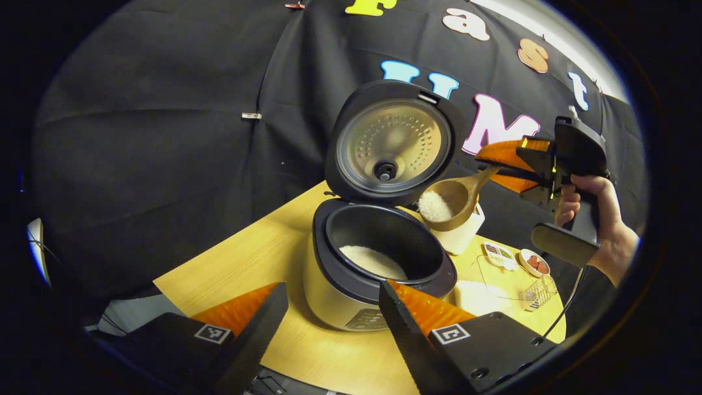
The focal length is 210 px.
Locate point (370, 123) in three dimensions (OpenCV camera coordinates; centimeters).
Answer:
(3.2, -13.1, 30.6)

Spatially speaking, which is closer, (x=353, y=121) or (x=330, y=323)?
(x=330, y=323)

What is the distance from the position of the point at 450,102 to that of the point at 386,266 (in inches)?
13.69

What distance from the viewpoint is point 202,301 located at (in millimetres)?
226

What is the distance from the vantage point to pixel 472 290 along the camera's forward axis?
417 mm

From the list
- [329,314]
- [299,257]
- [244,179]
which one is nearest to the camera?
[329,314]

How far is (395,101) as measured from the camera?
0.27m

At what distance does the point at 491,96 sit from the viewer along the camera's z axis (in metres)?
0.66

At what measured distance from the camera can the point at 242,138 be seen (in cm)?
80.5

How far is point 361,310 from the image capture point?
210mm

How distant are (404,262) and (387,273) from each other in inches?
2.04

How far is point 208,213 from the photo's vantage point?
76.0 cm

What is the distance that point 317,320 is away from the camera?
0.28 metres

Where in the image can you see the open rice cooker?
(377, 258)

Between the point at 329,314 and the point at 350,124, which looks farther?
the point at 350,124

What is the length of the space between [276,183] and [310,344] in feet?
2.87

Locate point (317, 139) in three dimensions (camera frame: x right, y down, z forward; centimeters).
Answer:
(-14.6, -29.5, 89.7)

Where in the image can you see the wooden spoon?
(455, 199)

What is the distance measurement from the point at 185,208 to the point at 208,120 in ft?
1.32
